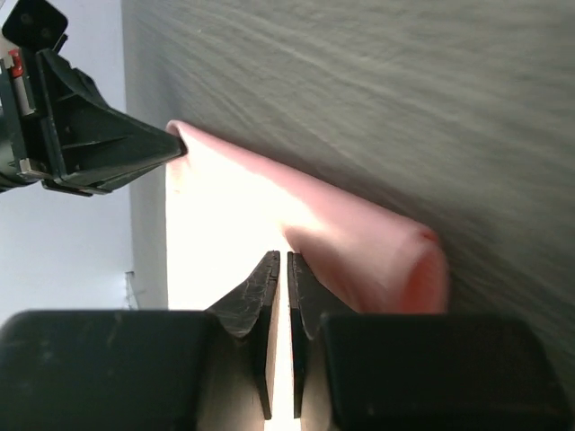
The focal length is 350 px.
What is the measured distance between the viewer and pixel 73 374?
0.102ft

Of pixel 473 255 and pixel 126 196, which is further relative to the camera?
pixel 126 196

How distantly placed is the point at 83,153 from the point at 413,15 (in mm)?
246

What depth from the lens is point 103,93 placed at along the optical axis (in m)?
0.495

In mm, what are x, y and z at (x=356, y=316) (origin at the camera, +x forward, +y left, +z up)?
(34, -7, -10)

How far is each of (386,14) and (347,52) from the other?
17 mm

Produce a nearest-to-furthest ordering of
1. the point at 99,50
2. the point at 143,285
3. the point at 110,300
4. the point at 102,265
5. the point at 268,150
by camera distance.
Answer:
the point at 268,150
the point at 99,50
the point at 143,285
the point at 102,265
the point at 110,300

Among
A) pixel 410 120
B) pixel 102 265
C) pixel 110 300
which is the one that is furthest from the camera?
pixel 110 300

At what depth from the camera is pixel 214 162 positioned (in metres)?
0.208

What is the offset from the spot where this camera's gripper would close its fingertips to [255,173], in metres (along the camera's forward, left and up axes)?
(0.014, 0.013, 0.037)

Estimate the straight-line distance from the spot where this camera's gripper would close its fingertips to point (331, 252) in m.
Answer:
0.034

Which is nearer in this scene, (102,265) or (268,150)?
(268,150)

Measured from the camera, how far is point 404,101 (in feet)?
0.312

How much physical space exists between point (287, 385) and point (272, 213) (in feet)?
0.283

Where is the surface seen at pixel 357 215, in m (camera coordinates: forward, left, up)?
(0.111, -0.021, 0.000)

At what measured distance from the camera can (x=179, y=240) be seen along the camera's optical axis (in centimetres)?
29.9

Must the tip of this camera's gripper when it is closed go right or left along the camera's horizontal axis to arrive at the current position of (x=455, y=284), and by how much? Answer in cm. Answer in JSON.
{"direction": "right", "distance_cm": 4.6}

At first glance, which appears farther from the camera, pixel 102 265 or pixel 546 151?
pixel 102 265

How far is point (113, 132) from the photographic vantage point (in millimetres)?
256

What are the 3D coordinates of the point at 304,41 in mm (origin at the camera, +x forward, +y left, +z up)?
(128, -6, 64)

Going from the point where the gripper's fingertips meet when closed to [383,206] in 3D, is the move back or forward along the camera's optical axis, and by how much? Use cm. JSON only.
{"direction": "back", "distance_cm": 4.2}

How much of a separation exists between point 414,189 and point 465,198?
15mm

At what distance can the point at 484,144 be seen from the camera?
0.078 meters

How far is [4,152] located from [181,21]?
0.518 ft

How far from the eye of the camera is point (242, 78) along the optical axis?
174 millimetres

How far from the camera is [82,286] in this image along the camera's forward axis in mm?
681

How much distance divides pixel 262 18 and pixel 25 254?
2.076ft
